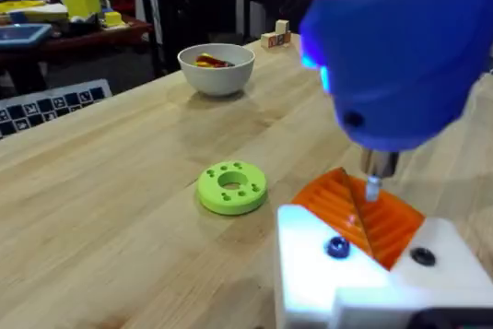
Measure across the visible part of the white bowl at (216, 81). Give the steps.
Actual size ≈ 13.1 cm
Opposite edges: (181, 69), (252, 69)
Size in the image = 252 − 181 = 71 px
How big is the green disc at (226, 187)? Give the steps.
Actual size ≈ 8.5 cm
Opposite edges: (197, 191), (266, 184)
Size in the image = √((266 − 197)² + (191 − 184)²) = 69 px
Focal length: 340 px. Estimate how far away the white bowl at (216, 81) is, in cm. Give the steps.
Depth = focal length × actual size / size in the image = 340 × 13.1 / 71 = 62.7 cm
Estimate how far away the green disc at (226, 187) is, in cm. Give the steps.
Depth = focal length × actual size / size in the image = 340 × 8.5 / 69 = 41.9 cm
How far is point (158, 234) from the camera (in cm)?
37.8
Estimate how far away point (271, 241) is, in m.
0.374
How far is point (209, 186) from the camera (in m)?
0.418
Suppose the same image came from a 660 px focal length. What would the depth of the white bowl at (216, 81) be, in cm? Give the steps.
Depth = focal length × actual size / size in the image = 660 × 13.1 / 71 = 121.8 cm
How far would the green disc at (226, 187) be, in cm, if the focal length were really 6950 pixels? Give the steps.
Depth = focal length × actual size / size in the image = 6950 × 8.5 / 69 = 856.2 cm
